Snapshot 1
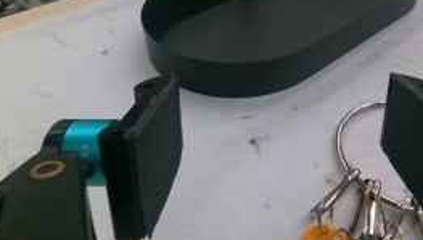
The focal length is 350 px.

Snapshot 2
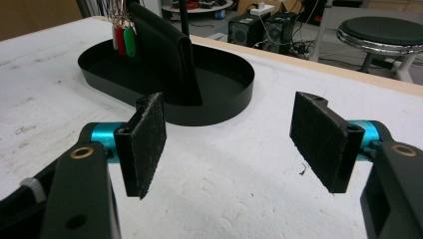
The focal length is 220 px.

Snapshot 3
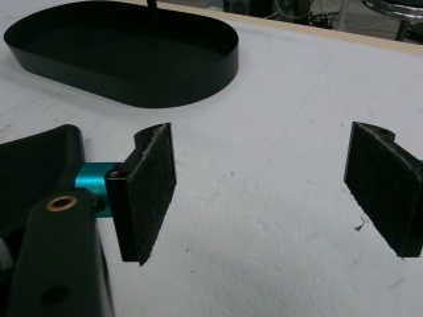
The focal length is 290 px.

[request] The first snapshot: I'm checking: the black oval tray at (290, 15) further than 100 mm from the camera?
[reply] Yes
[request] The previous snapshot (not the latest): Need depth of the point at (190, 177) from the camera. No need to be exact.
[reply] Roughly 202 mm
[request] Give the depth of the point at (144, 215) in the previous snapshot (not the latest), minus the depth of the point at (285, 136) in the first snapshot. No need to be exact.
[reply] -39 mm
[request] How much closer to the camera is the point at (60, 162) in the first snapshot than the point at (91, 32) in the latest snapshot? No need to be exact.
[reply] 344 mm
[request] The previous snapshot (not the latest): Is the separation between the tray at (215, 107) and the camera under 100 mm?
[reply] No
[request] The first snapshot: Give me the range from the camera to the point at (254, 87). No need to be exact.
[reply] Roughly 236 mm
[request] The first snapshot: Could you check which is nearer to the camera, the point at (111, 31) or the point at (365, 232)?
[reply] The point at (365, 232)
